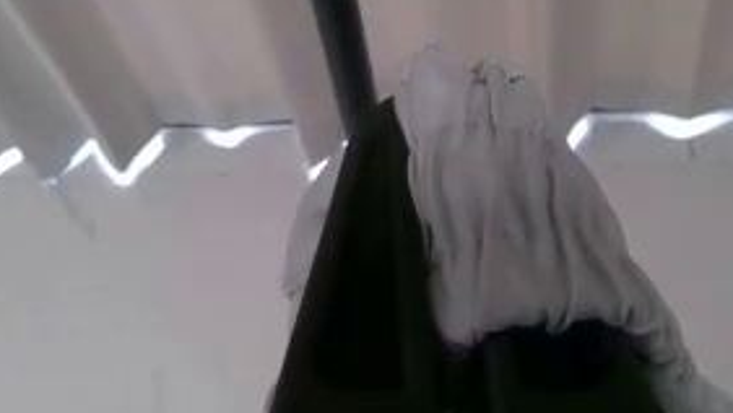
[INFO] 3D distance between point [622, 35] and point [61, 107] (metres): 0.99
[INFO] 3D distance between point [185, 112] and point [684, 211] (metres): 0.90
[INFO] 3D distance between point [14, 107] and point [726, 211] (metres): 1.23
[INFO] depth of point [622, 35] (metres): 1.30
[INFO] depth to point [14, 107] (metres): 1.50
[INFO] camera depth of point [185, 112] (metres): 1.59
